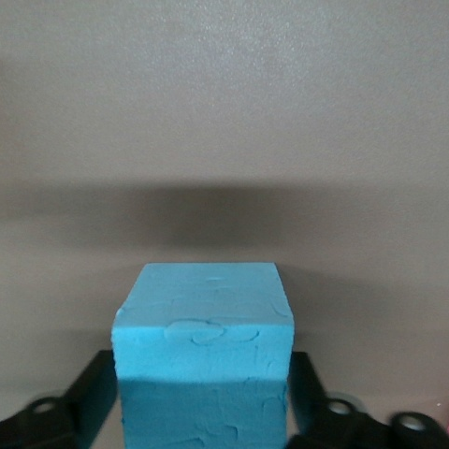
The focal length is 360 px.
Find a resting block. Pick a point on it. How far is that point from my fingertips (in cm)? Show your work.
Where the fingertips would meet: at (203, 365), depth ≈ 16.4 cm
Resting block: at (203, 332), depth ≈ 11.7 cm
Ahead = object depth - fingertip depth = 11.7 - 16.4 = -4.7 cm
Right of the fingertips ≈ 0.3 cm
Down from the fingertips ≈ -2.9 cm
Straight-line distance = √(ahead² + right² + down²) = √((-4.7)² + 0.3² + (-2.9)²) = 5.5 cm
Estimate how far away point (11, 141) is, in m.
0.156
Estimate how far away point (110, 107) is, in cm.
15.2
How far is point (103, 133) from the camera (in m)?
0.155
